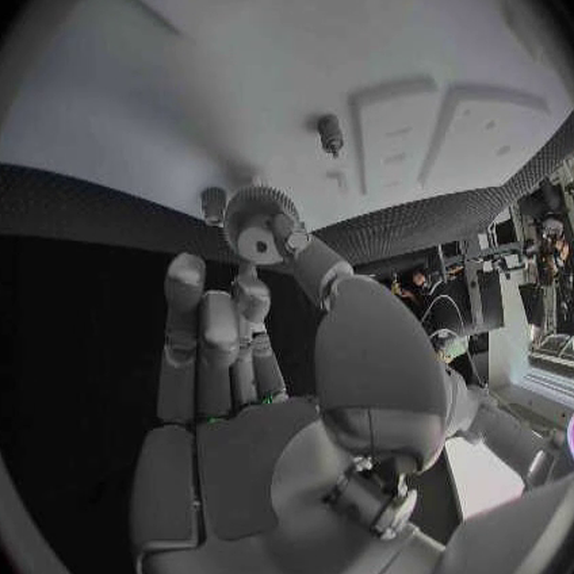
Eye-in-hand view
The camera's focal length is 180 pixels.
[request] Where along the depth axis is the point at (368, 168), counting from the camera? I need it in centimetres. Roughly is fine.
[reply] 13 cm
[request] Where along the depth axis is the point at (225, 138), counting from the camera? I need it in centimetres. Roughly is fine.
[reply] 10 cm
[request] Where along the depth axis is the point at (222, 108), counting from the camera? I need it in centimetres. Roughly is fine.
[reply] 8 cm
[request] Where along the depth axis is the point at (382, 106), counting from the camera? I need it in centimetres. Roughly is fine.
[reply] 8 cm
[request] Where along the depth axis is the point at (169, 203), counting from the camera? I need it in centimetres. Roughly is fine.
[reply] 14 cm
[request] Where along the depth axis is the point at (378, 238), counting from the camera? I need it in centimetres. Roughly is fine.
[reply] 38 cm
